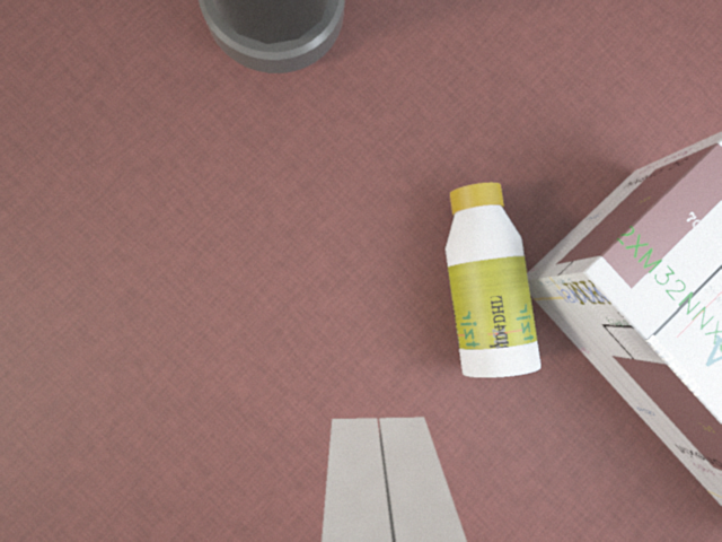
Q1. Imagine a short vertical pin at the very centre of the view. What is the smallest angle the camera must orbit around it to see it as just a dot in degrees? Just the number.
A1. 6

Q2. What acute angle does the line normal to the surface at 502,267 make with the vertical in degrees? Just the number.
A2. 4

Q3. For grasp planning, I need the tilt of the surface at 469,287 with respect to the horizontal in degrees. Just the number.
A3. 48

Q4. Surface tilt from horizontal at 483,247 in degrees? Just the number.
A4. 19

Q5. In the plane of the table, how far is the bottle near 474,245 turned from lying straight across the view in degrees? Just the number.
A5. 83

